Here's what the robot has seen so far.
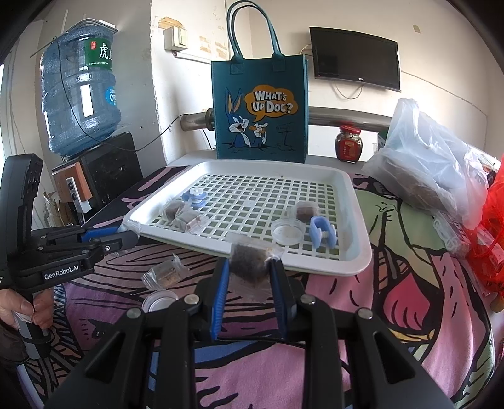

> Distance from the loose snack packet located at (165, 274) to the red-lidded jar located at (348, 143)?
around 0.515 m
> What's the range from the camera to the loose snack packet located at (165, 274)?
around 0.182 m
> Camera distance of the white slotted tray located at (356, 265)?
around 0.150 m
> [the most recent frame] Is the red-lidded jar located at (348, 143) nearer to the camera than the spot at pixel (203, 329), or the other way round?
the spot at pixel (203, 329)
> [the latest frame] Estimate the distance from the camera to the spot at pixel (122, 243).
around 0.162 m
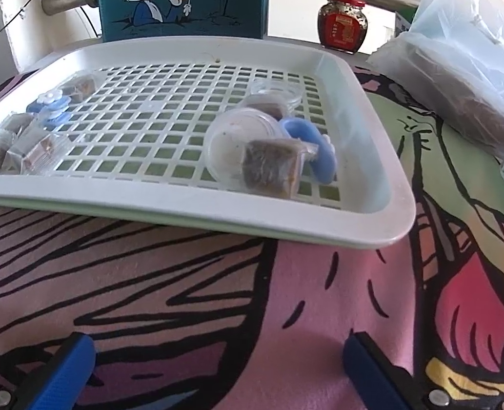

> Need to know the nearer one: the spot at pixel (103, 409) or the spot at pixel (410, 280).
the spot at pixel (103, 409)
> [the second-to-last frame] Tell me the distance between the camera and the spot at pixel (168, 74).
around 0.468 m
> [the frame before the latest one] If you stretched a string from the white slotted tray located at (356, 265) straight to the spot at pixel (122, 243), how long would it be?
around 0.223 m
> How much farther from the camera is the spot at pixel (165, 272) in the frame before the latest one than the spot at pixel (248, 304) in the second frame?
0.063 m
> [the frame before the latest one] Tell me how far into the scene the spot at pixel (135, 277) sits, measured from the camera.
around 0.193 m
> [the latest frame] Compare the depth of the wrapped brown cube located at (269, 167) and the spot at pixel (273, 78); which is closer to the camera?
the wrapped brown cube located at (269, 167)
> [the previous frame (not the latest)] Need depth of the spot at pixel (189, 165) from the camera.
around 0.521 m
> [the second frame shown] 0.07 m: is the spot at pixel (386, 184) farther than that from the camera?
yep
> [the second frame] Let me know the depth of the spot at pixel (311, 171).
around 0.166 m
